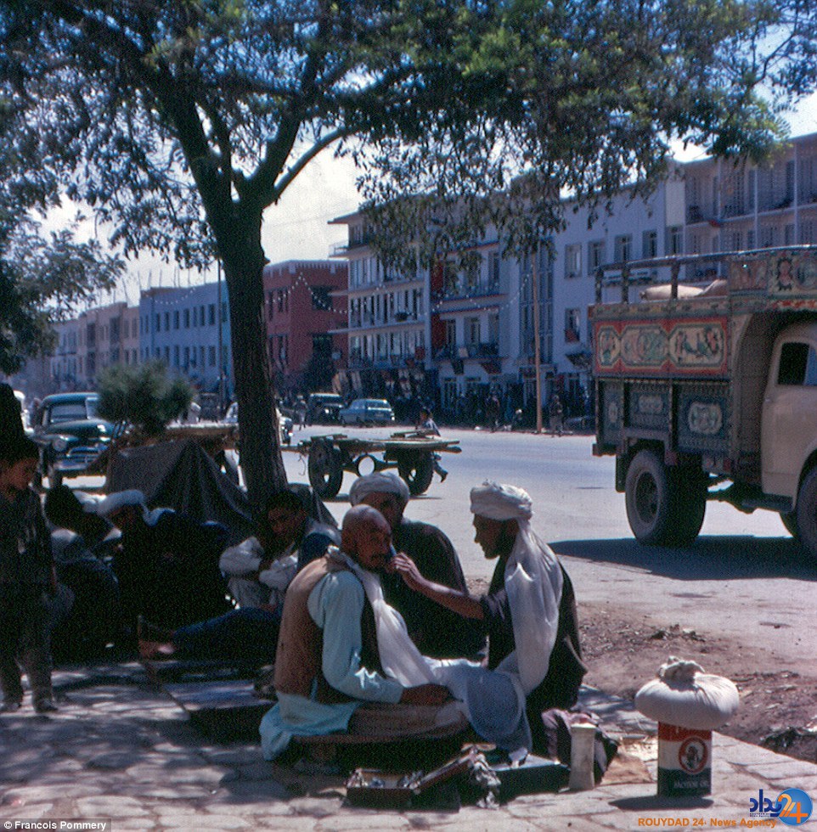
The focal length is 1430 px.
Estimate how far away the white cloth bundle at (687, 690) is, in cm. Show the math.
Endpoints: (634, 697), (739, 697)
Actual span ~ 38.8 cm
Apparent span = 739 - 634 = 105 px
Depth = focal length * actual span / apparent span = 1430 * 38.8 / 105 = 528.4 cm
